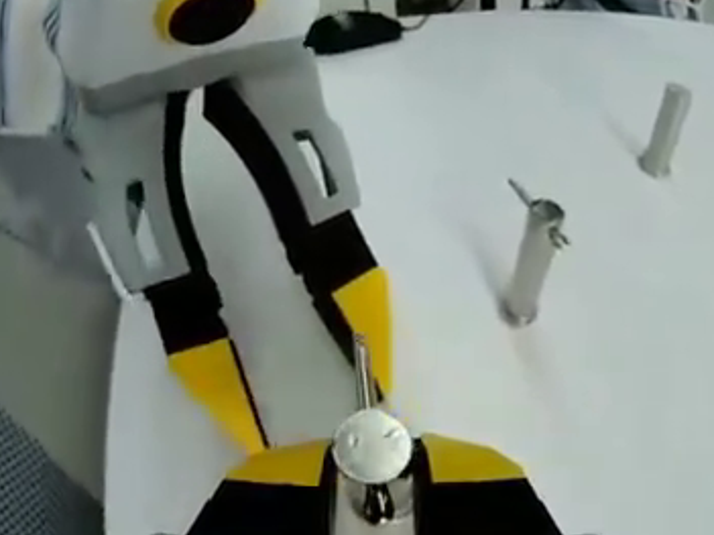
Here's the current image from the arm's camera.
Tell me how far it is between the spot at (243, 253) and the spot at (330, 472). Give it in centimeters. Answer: 16.2 centimeters.
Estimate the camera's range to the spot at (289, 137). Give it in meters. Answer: 0.138 meters.
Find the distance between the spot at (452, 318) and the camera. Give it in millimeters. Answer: 191 millimeters.
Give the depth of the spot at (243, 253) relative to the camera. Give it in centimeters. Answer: 23.3 centimeters.
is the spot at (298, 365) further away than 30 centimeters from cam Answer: Nope.
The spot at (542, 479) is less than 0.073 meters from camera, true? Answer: Nope.
